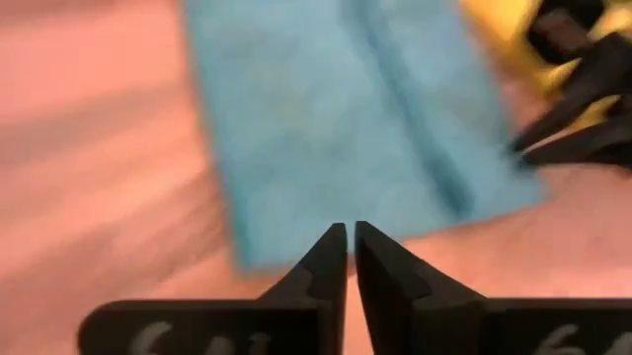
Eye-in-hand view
In the real scene, the surface at column 448, row 171 and the surface at column 337, row 50 are separated by 11.0 centimetres, point to point.
The camera sees the surface at column 337, row 50 at a depth of 21.5 centimetres.
The camera's distance to the surface at column 385, row 315 comes out to 7.1 centimetres.
The surface at column 448, row 171 appears at a camera distance of 21.3 centimetres.
When the surface at column 507, row 36 and the surface at column 372, row 167 are compared by camera distance, the farther is the surface at column 507, row 36.
